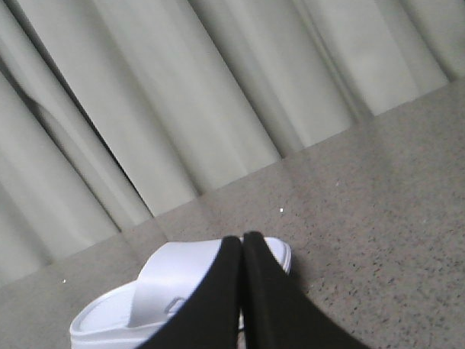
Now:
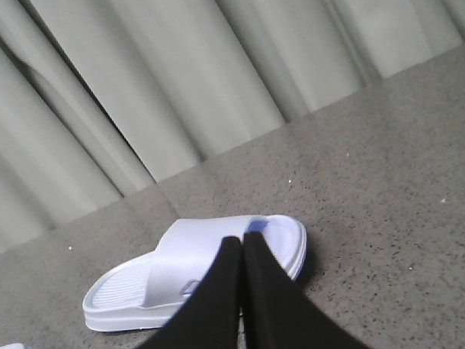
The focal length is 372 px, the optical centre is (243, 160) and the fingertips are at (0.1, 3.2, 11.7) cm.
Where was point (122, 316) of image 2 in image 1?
[108, 338]
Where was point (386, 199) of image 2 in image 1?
[370, 222]
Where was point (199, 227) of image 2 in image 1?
[187, 248]
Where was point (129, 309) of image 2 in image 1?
[115, 331]
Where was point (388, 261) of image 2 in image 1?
[369, 278]
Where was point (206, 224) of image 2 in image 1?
[195, 245]
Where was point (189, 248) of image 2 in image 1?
[176, 268]
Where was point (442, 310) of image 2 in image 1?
[418, 319]
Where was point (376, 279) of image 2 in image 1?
[357, 294]
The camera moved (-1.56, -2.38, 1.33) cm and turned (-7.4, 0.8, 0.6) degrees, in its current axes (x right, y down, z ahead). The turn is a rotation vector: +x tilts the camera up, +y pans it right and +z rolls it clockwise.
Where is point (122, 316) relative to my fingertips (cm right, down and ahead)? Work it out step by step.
Same point in image 1: (108, 338)
Lens distortion: small
With the camera's turn undone = (108, 338) rotated by (7.4, -0.8, -0.6) degrees = (111, 284)
Parallax in y = 284 - 316 = -32 px
Pixels from centre = 284 - 160 = 124 px
Depth = (focal length · move down - pixels from centre · move ahead) / parallax = (372 · (-2.38) - 124 · 1.33) / (-32) = (-885.36 - 164.92) / (-32) = -1050.28 / (-32) = 32.8 cm
Right of the camera ≈ -10.5 cm
Down from the camera ≈ 13.6 cm
From the fingertips = (right, down, depth) - fingertips = (-10.5, 13.6, 32.8) - (0.1, 3.2, 11.7) = (-10.6, 10.4, 21.1) cm
Would the fingertips close on that exact spot? no
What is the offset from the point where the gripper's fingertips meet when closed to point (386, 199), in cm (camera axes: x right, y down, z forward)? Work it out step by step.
Same point in image 1: (370, 222)
Lens distortion: small
With the camera's turn undone = (370, 222) rotated by (7.4, -0.8, -0.6) degrees = (363, 172)
Parallax in y = 172 - 199 = -27 px
Pixels from centre = 172 - 160 = 12 px
Depth = (focal length · move down - pixels from centre · move ahead) / parallax = (372 · (-2.38) - 12 · 1.33) / (-27) = (-885.36 - 15.96) / (-27) = -901.32 / (-27) = 33.4 cm
Right of the camera = (x - centre x) · depth / focal length = (386 - 243) · 33.4 / 372 = 12.8 cm
Down from the camera = (y - centre y) · depth / focal length = (199 - 160) · 33.4 / 372 = 3.5 cm
From the fingertips = (right, down, depth) - fingertips = (12.8, 3.5, 33.4) - (0.1, 3.2, 11.7) = (12.7, 0.3, 21.7) cm
Would the fingertips close on that exact spot? no
